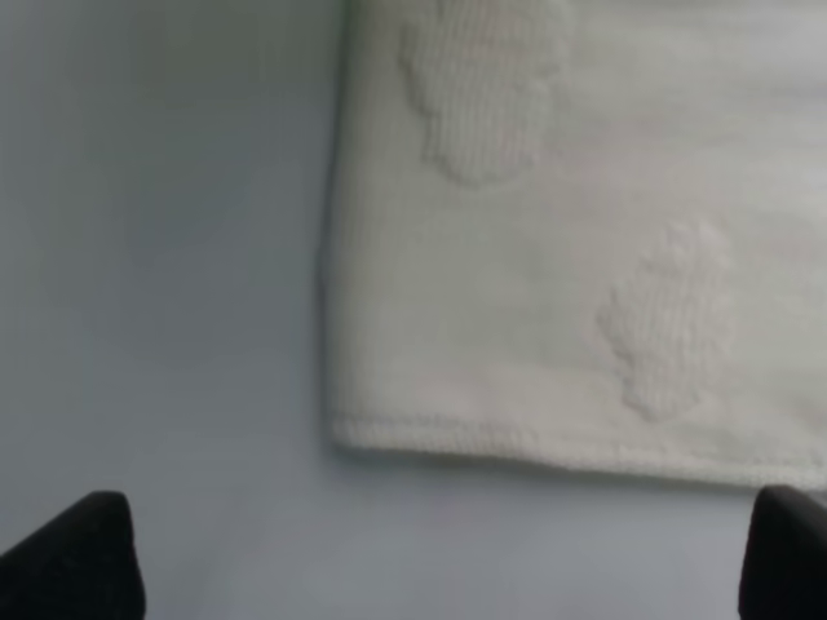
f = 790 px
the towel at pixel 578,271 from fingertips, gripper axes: right by 1.3 inches, up by 0.8 inches and forward by 2.0 inches
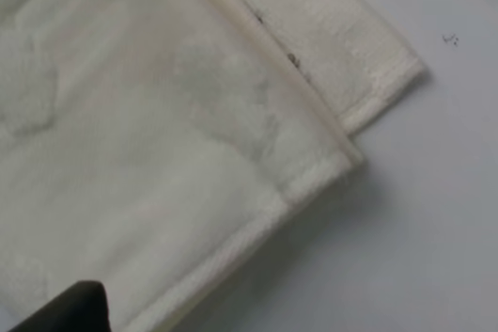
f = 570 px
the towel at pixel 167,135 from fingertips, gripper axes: left by 1.7 inches, up by 0.4 inches and forward by 2.7 inches
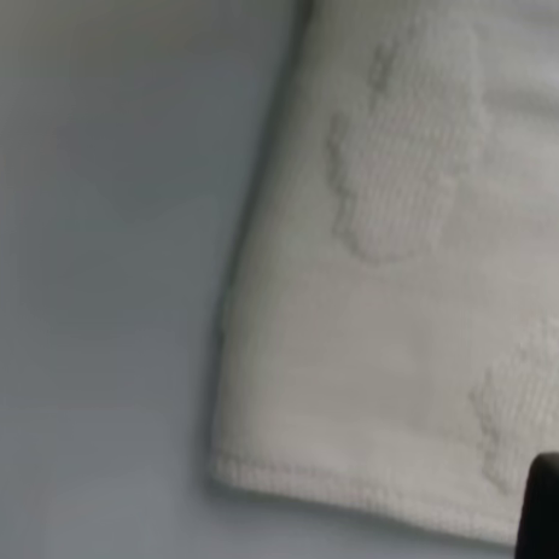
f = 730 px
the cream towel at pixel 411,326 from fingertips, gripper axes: right by 1.7 inches, up by 0.2 inches and forward by 1.9 inches
